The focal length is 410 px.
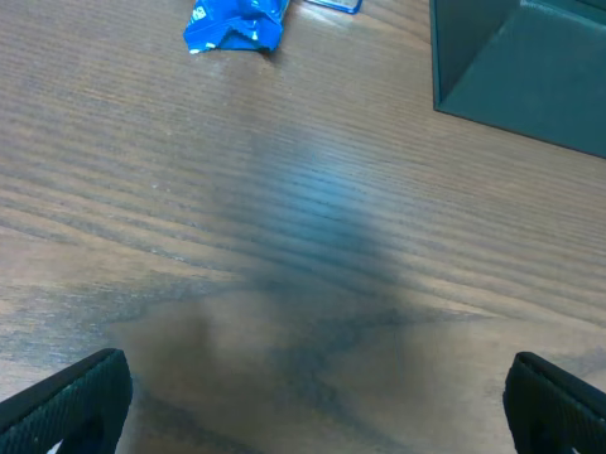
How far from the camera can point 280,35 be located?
0.782ft

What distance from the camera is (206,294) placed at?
176mm

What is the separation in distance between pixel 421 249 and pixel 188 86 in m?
0.15

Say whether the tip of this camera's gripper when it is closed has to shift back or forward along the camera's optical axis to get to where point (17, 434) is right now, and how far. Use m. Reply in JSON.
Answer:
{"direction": "back", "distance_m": 0.032}

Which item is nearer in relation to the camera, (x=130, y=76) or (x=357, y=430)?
(x=357, y=430)

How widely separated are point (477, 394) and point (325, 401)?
0.07m

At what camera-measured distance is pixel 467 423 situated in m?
0.18

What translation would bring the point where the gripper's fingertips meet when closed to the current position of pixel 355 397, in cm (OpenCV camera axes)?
(2.0, 3.8, 7.6)

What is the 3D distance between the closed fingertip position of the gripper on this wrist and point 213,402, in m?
0.08

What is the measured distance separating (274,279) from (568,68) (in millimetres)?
188

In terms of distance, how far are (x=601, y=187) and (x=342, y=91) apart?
0.591 ft

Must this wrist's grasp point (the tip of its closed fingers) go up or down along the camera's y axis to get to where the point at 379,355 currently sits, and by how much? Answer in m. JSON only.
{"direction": "down", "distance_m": 0.023}

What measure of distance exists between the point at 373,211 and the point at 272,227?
0.05 meters

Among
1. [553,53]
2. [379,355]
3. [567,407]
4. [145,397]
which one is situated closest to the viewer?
[567,407]

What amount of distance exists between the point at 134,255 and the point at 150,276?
12 millimetres

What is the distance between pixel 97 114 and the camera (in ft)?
0.66

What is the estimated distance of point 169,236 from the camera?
0.18 m

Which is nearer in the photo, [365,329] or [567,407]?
[567,407]

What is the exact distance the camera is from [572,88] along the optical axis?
221 mm

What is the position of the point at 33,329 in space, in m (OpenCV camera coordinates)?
(-0.102, 0.039, 0.157)

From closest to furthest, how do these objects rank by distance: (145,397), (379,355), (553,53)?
1. (145,397)
2. (379,355)
3. (553,53)

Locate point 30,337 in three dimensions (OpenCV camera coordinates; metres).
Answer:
(-0.102, 0.042, 0.156)

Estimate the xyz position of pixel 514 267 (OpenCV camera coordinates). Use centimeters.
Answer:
(11.4, 2.2, 21.7)

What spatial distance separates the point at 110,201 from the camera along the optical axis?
0.18m

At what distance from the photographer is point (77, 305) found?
0.16 metres

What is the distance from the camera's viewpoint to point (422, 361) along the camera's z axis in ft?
0.60
